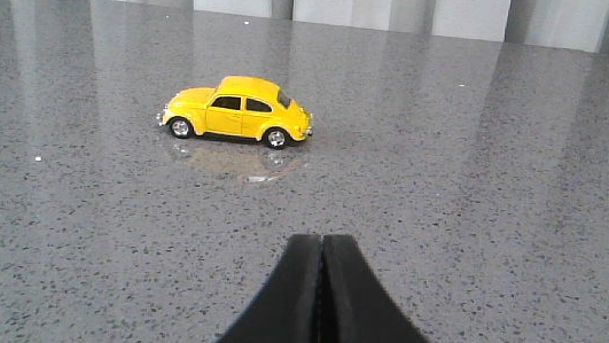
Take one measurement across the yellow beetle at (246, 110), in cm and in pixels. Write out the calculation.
Physical size ≈ 10.3 cm
Edges: (169, 102), (310, 117)
Apparent size = √((310 − 169)² + (117 − 102)²) = 142 px
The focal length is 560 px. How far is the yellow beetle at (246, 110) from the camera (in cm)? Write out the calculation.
Depth = focal length × physical size ÷ apparent size = 560 × 10.3 ÷ 142 = 40.6 cm
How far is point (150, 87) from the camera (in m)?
0.49
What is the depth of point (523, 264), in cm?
31.2
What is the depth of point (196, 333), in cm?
24.3
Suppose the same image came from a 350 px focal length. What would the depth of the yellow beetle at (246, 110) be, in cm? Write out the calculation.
Depth = focal length × physical size ÷ apparent size = 350 × 10.3 ÷ 142 = 25.4 cm
